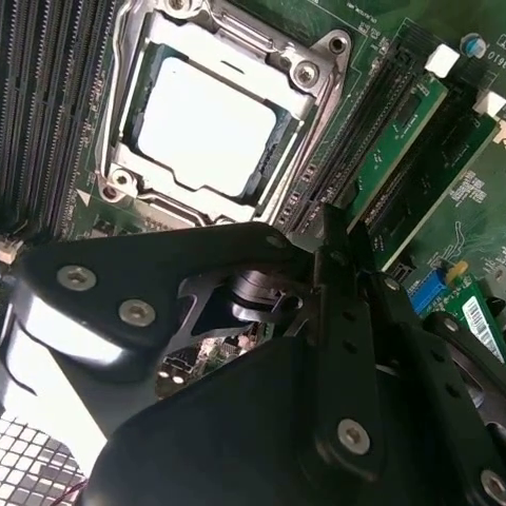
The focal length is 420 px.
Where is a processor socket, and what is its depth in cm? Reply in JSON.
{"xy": [220, 104], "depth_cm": 14.7}
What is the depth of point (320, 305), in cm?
9.4
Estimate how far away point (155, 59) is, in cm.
14.2
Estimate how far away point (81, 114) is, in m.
0.158
